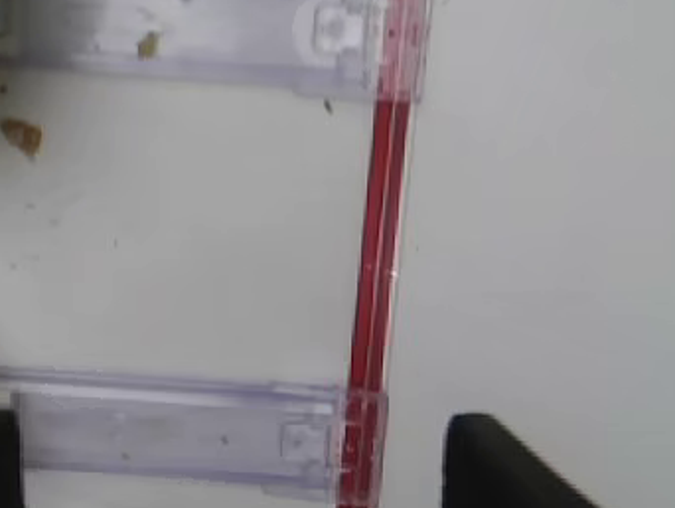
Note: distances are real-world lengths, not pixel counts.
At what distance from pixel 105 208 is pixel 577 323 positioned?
149mm

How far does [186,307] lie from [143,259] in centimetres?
2.0

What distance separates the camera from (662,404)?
0.316 m

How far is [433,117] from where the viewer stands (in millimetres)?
286

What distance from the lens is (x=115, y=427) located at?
0.307m

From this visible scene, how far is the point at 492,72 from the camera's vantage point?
0.931 ft

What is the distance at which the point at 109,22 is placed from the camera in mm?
272

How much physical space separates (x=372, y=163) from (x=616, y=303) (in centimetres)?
8.7

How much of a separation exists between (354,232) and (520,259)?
51 millimetres

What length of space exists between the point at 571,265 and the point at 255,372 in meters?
0.102

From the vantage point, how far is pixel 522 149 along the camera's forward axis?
29.1 centimetres

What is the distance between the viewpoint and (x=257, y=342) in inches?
11.90

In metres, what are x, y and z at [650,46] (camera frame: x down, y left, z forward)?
(-0.059, -0.088, 0.285)

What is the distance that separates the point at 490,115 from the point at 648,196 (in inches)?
2.09

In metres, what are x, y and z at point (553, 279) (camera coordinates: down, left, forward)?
(0.008, -0.065, 0.302)

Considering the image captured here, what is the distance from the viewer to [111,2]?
0.888 ft

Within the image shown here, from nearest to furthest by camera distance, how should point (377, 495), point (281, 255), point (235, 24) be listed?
point (235, 24) → point (281, 255) → point (377, 495)

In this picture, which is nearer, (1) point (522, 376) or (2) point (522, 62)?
(2) point (522, 62)

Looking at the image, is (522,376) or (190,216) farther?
(522,376)

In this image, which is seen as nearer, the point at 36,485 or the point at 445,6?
the point at 445,6

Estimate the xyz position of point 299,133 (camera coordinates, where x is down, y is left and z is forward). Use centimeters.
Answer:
(-3.6, 1.1, 28.5)

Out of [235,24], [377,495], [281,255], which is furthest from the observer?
[377,495]

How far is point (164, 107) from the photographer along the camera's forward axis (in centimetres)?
28.0
